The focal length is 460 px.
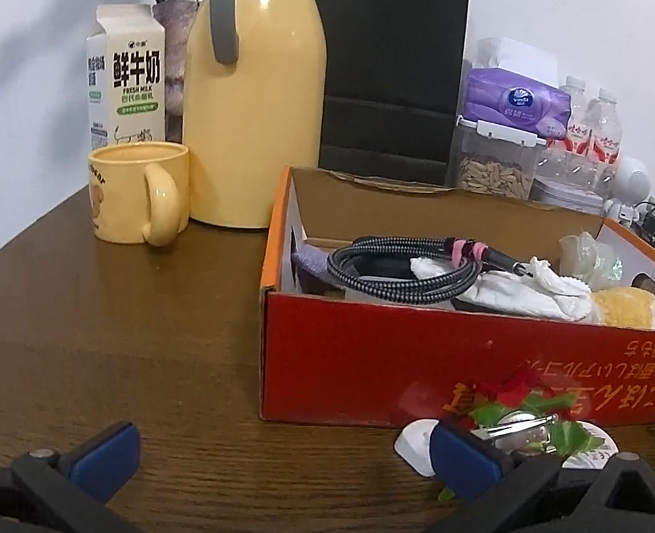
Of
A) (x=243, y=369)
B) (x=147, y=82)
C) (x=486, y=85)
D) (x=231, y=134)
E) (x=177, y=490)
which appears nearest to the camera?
(x=177, y=490)

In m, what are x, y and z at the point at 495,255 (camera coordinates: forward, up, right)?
(0.277, 0.009, 0.107)

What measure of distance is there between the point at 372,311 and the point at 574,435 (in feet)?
0.344

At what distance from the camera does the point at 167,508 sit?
0.154 m

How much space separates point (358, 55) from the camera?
0.507 metres

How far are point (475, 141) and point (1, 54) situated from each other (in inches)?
28.97

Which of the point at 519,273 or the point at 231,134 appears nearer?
the point at 519,273

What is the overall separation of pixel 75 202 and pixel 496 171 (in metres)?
0.510

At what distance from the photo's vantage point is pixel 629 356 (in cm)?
19.6

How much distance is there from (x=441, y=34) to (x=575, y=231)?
0.274 metres

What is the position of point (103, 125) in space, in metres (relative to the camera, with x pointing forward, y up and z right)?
(0.451, 0.164, -0.246)

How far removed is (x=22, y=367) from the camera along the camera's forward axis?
0.214 meters

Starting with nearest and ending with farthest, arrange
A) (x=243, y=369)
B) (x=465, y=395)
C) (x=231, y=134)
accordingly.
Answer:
(x=465, y=395), (x=243, y=369), (x=231, y=134)

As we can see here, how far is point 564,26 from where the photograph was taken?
1.887ft

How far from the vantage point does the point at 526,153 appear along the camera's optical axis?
0.525m

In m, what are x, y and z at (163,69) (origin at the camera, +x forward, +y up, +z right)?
(0.464, 0.229, -0.181)

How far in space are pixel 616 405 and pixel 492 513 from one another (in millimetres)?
201

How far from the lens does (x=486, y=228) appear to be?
0.409 meters

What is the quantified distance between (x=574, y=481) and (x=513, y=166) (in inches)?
20.65

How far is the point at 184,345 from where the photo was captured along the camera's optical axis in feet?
0.843

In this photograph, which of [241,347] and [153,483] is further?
[241,347]

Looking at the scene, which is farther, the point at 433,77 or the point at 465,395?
the point at 433,77

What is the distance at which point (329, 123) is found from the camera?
1.764 ft
